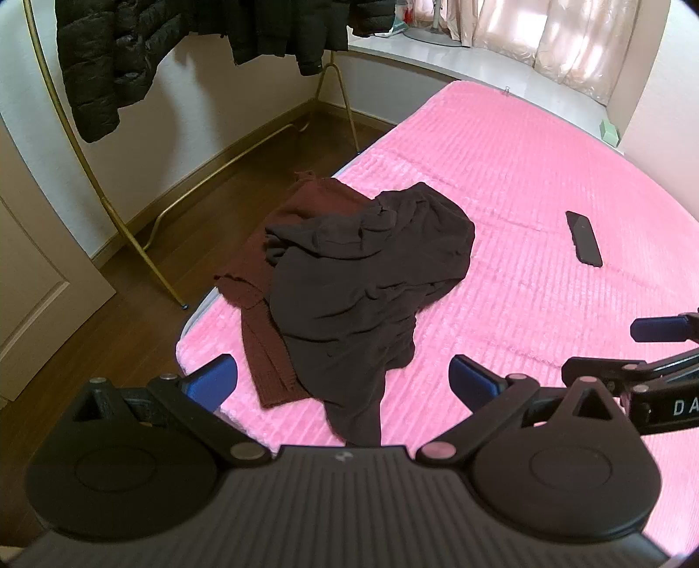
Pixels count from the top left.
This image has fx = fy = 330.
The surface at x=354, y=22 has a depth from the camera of 73.2 centimetres.
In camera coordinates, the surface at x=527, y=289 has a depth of 54.1 centimetres.
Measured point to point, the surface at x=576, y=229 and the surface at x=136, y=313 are 135.2 centimetres apart.
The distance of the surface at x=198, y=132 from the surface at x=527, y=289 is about 131.8 centimetres.
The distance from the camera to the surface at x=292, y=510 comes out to 4.6 centimetres.
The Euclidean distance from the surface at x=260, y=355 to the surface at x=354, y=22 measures 91.9 centimetres.
